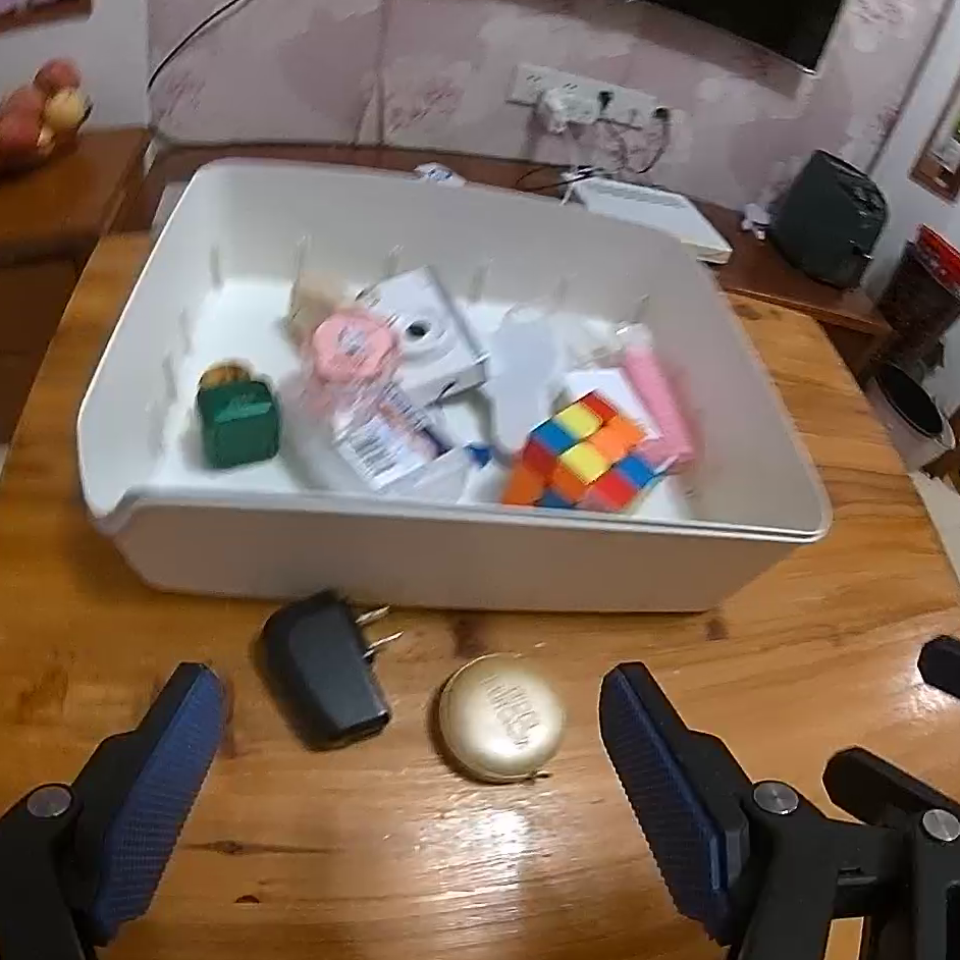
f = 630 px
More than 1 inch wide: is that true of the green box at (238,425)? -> Yes.
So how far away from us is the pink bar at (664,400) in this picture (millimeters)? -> From the lens, the pink bar at (664,400) is about 344 millimeters away.
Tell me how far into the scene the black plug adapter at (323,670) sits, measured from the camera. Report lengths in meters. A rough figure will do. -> Relative to the camera, the black plug adapter at (323,670) sits at a depth of 0.23 meters.
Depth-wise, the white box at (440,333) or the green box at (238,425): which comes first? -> Of the white box at (440,333) and the green box at (238,425), the lower depth value goes to the green box.
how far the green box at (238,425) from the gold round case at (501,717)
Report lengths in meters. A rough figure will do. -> Going straight from the green box at (238,425) to the gold round case at (501,717) covers 0.17 meters.
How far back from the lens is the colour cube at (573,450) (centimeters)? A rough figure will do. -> From where the picture was taken, the colour cube at (573,450) is about 27 centimeters away.
